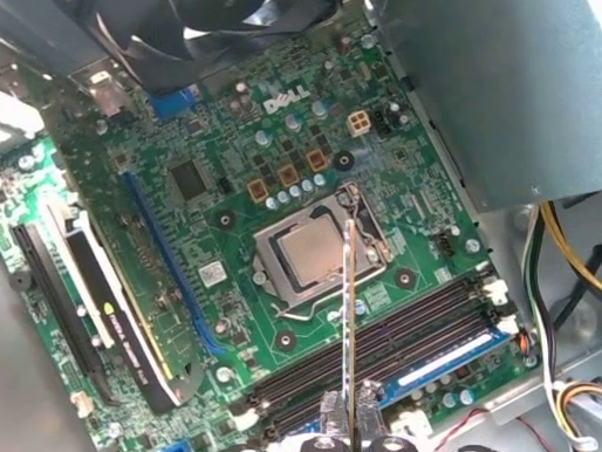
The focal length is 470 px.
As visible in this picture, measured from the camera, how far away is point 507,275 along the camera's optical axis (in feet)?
0.881

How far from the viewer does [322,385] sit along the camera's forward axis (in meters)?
0.252

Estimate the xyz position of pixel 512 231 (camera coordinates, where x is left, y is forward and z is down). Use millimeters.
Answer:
(-126, 272, 3)

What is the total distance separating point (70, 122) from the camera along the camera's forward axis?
21.7cm

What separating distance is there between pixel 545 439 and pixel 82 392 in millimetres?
267

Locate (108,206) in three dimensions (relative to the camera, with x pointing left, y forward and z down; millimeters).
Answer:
(86, 212, -9)

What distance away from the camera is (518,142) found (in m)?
0.192

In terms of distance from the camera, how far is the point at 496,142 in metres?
0.212

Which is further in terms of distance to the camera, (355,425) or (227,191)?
(227,191)

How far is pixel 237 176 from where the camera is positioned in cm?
26.4

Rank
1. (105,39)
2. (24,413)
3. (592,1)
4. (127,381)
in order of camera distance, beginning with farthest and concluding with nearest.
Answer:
(127,381) → (24,413) → (105,39) → (592,1)

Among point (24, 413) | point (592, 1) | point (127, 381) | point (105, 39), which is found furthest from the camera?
point (127, 381)

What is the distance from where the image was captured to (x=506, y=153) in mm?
207

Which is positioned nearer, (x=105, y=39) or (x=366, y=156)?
(x=105, y=39)

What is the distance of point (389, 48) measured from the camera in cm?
27.6

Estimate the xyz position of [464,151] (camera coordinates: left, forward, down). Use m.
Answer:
(-0.090, 0.251, -0.041)

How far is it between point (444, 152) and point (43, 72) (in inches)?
8.25

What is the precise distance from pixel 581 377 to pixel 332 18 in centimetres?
24.6

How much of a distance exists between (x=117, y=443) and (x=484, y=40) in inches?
10.66

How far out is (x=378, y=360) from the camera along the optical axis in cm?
25.0

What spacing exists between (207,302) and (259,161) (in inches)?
3.32

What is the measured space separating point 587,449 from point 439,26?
8.68 inches

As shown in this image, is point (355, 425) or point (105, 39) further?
point (105, 39)
